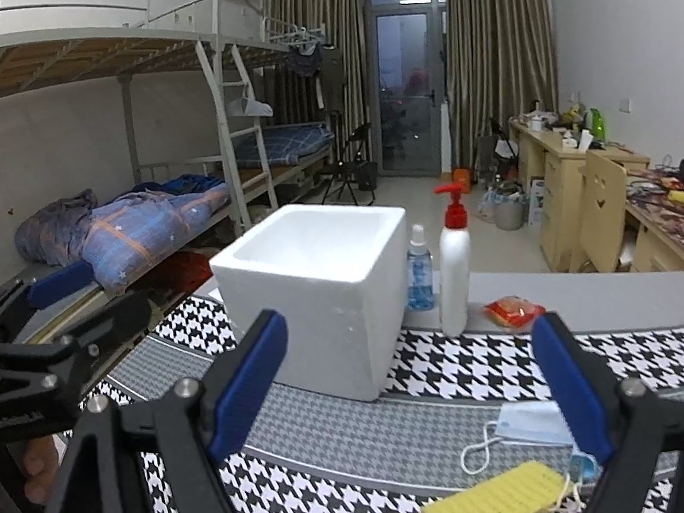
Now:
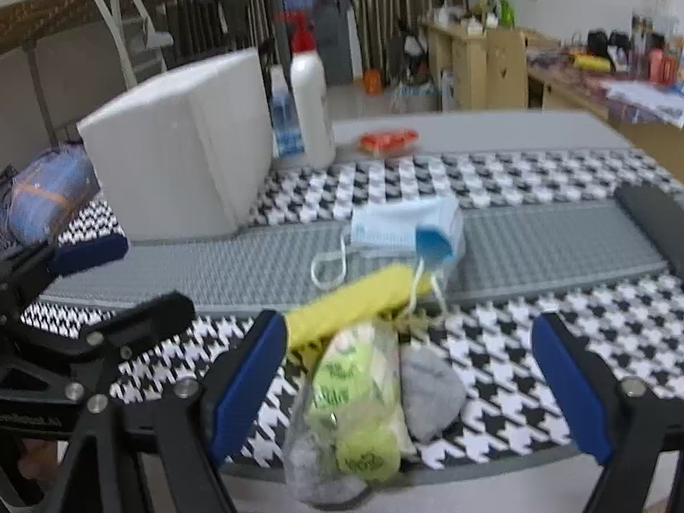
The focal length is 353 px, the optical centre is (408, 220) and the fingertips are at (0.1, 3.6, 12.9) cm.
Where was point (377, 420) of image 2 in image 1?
out of view
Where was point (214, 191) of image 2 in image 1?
[367, 368]
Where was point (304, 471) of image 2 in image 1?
out of view
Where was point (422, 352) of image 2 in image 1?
out of view
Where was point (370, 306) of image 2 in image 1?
[527, 511]
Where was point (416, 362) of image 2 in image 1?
out of view
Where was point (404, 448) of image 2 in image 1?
out of view
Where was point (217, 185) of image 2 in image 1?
[372, 365]
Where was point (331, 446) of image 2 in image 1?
out of view
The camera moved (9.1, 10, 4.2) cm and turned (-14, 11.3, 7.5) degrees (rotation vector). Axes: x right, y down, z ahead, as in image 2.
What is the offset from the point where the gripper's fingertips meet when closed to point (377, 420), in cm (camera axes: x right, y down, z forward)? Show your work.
In image 1: out of view, so can't triangulate
Depth by eye ≈ 13.7 cm
Right of the camera ≈ -1.4 cm
Down from the camera ≈ 8.8 cm
From the fingertips = (right, down, depth) - fingertips = (-1.4, 8.8, 13.7) - (0.1, 3.6, 12.9) = (-1.5, 5.2, 0.8) cm
Between the fingers? no
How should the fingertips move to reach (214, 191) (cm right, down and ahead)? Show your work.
In image 1: (367, 368)
Lens distortion: too large to triangulate
Depth by eye ≈ 29.5 cm
Right of the camera ≈ -18.3 cm
Down from the camera ≈ -2.7 cm
From the fingertips = (right, down, depth) - fingertips = (-18.3, -2.7, 29.5) - (0.1, 3.6, 12.9) = (-18.4, -6.3, 16.6) cm
Between the fingers? no
